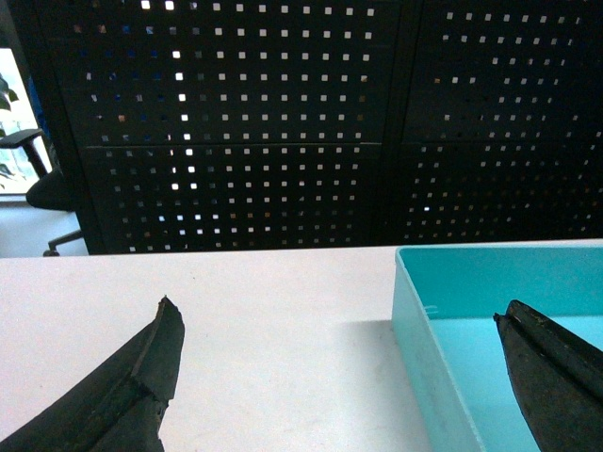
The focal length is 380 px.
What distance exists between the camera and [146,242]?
822 millimetres

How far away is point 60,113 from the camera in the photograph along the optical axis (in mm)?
670

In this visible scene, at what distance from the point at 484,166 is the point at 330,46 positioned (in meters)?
0.435

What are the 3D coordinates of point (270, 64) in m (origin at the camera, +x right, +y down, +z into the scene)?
(-0.071, -0.303, 0.674)

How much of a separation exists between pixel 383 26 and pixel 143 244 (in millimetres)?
643

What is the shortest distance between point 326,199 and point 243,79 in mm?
294

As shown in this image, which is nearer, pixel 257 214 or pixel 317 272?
pixel 317 272

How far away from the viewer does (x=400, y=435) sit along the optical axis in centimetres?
32.7

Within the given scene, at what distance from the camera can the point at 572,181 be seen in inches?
35.61

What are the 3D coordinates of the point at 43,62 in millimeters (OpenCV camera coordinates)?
(-439, -285, 626)

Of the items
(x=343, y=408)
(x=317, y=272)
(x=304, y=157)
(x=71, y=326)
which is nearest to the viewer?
(x=343, y=408)

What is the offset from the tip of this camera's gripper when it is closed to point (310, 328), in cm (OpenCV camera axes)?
(-0.9, 8.3, 33.2)

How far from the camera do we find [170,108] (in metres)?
0.690

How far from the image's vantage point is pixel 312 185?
0.810m

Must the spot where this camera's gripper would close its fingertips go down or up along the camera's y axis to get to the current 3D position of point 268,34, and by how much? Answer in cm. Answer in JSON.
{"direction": "up", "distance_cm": 36.5}

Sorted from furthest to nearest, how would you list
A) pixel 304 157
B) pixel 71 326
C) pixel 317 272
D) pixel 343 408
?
pixel 304 157 > pixel 317 272 > pixel 71 326 > pixel 343 408

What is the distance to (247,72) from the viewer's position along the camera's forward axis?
675 mm

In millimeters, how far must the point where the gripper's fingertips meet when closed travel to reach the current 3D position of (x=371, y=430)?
278

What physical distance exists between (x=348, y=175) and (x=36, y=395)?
63.0 cm

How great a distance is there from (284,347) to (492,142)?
2.209 feet

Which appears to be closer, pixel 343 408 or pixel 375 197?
pixel 343 408

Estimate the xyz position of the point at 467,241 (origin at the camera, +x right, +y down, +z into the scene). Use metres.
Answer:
(0.392, 0.016, 0.952)

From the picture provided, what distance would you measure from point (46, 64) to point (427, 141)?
70.5cm

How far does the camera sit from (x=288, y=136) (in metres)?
0.747

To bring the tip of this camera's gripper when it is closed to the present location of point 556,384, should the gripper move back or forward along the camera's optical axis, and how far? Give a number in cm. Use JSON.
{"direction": "back", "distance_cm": 2.1}

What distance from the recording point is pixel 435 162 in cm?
82.6

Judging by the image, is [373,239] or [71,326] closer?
[71,326]
